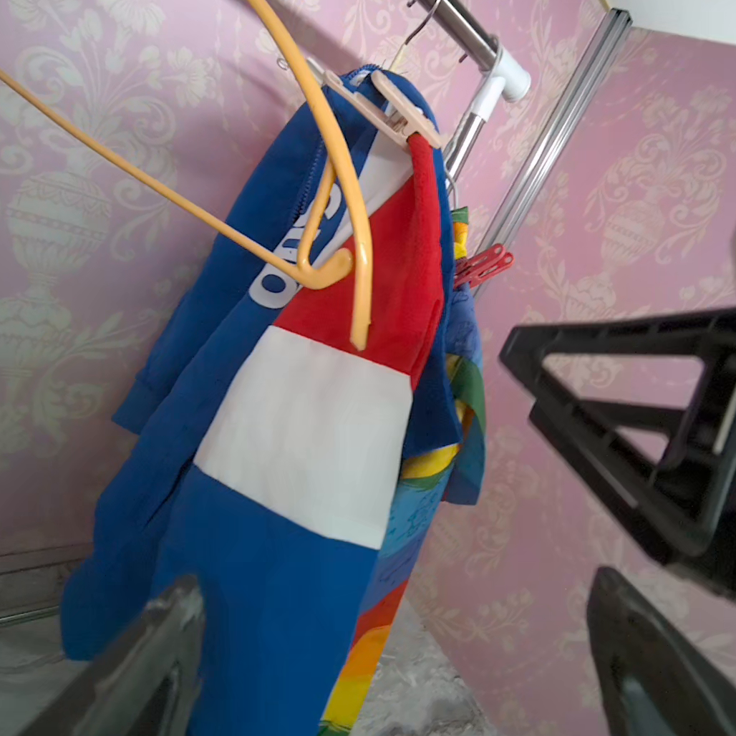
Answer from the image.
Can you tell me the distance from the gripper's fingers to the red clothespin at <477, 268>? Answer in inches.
11.7 inches in a straight line.
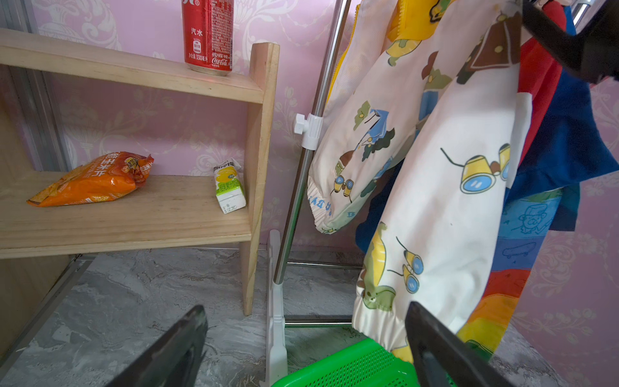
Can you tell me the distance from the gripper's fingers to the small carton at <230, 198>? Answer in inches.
12.9 inches in a straight line.
